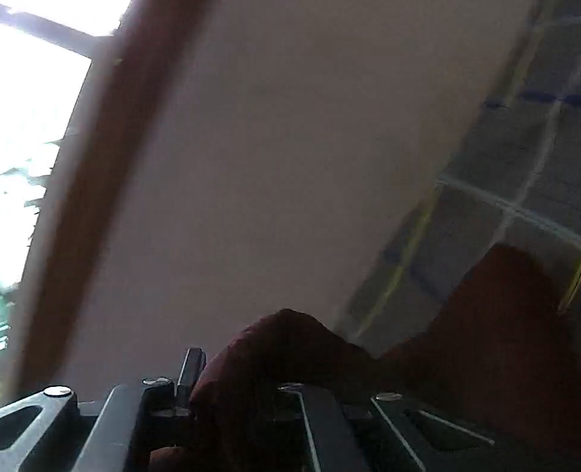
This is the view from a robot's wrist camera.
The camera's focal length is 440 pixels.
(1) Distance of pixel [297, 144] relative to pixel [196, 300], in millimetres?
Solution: around 249 millimeters
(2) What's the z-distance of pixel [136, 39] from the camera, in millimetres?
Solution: around 468 millimeters
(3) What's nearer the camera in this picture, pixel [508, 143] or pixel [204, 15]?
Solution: pixel [508, 143]
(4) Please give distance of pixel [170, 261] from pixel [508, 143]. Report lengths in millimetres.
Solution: around 426 millimeters
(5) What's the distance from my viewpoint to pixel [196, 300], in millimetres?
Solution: around 594 millimeters
